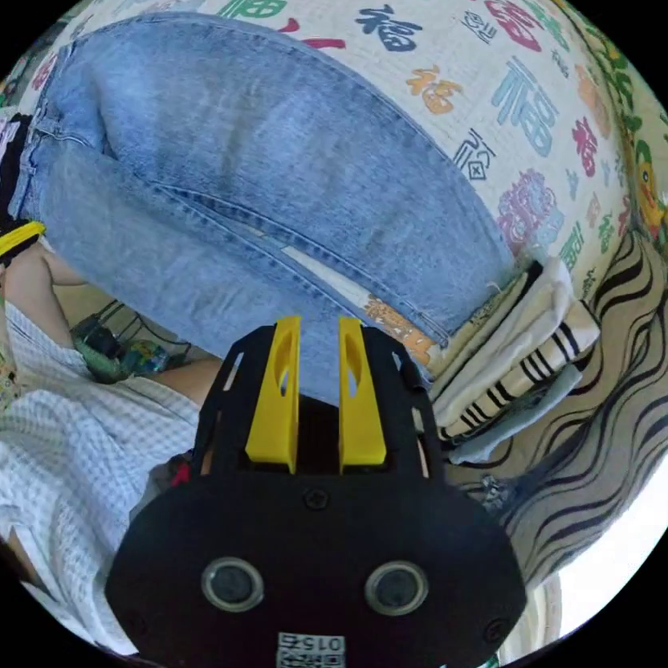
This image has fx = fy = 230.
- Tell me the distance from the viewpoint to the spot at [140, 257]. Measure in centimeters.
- 20.8cm.
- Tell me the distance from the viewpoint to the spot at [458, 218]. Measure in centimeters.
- 22.5cm.
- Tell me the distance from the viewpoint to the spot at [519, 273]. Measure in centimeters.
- 27.7cm.
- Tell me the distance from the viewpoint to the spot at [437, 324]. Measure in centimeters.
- 31.4cm.
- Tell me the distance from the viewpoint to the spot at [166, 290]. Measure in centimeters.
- 23.9cm.
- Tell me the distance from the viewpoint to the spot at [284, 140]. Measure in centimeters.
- 16.4cm.
